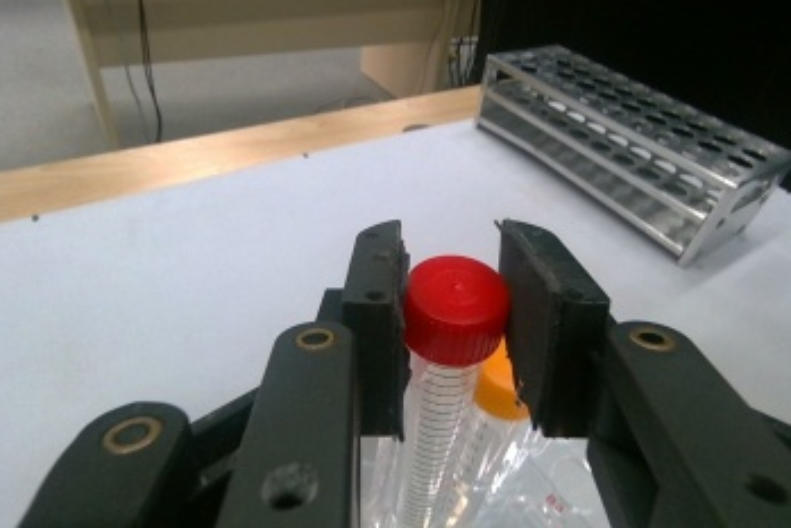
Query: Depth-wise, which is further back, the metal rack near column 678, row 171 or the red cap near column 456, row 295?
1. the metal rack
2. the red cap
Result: 1
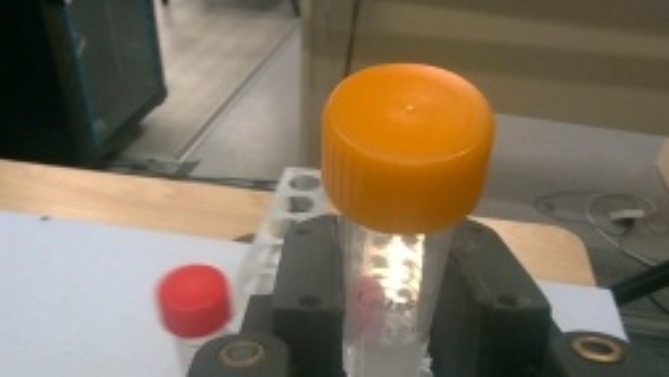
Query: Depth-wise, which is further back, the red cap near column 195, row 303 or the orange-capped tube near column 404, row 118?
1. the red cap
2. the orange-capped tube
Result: 1
